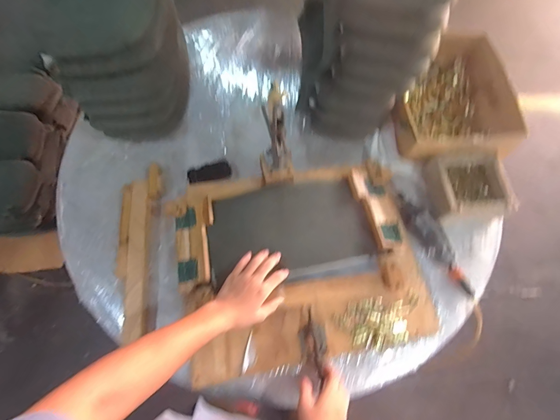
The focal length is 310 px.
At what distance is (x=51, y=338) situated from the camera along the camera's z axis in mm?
1433

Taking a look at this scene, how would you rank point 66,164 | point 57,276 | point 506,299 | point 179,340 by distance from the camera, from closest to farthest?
point 179,340
point 66,164
point 57,276
point 506,299

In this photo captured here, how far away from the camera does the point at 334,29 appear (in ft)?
2.205

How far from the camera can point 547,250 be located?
5.345 ft

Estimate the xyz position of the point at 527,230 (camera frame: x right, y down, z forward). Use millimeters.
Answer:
(1358, 110, 1724)

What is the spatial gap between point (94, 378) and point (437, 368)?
1.482 m

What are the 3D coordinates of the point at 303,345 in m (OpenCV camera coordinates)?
(0.049, 0.288, 0.668)

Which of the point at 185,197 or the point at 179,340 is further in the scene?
the point at 185,197

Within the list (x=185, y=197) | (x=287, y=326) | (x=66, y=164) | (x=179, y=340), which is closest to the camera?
(x=179, y=340)

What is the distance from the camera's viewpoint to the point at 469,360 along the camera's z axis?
1394 millimetres

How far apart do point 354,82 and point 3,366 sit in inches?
72.01

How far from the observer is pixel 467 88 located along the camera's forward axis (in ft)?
3.170

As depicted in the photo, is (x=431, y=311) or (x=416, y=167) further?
(x=416, y=167)

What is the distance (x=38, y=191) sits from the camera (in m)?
1.268

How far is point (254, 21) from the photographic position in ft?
3.401

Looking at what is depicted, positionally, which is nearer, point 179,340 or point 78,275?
point 179,340

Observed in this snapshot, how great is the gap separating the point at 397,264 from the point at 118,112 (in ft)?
2.460

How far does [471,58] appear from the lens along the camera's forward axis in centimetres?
98.5

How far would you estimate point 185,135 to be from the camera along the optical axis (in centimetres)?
86.8

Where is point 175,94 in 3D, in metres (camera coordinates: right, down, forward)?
(-0.289, -0.319, 0.867)

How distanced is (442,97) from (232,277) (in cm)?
83.2

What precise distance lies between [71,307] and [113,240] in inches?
38.18

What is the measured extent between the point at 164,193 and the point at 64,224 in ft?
0.876
